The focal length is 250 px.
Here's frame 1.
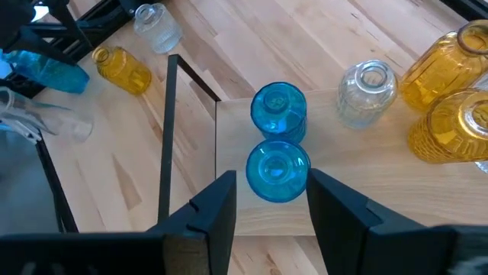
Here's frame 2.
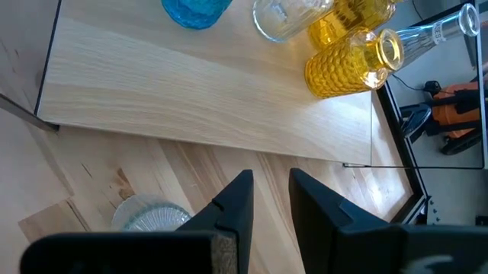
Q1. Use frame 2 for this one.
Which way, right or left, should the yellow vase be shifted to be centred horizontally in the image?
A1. left

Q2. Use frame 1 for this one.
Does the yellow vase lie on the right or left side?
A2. left

